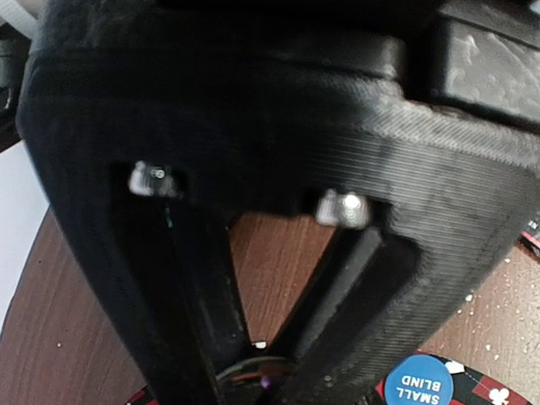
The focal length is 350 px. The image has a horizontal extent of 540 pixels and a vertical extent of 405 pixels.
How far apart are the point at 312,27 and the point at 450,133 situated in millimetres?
17

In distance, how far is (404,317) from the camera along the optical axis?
0.039m

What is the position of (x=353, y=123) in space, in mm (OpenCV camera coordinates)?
(8, -8, 32)

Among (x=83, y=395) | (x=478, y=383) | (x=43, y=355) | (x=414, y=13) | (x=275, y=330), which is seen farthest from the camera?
(x=43, y=355)

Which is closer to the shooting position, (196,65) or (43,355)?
(196,65)

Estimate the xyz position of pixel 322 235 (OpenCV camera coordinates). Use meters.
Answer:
(0.043, 0.027, 0.284)

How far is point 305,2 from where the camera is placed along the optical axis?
28 millimetres

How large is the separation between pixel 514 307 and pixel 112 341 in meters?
0.353

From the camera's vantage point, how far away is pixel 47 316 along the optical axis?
0.342 metres

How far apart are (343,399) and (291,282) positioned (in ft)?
0.752

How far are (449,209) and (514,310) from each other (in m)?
0.247

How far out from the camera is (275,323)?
0.262m

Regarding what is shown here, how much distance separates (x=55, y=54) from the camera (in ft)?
0.101

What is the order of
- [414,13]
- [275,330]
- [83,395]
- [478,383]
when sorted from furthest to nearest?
[83,395], [275,330], [478,383], [414,13]

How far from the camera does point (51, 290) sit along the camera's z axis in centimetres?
35.8

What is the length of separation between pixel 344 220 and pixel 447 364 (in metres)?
0.230

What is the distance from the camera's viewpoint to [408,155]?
0.033 metres

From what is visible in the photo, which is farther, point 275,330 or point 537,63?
point 275,330

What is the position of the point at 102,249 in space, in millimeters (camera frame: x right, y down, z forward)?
(-21, 6, 40)

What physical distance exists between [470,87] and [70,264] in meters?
0.431

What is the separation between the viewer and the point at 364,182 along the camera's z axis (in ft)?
0.112

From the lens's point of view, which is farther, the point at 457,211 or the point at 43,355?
the point at 43,355

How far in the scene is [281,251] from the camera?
289mm
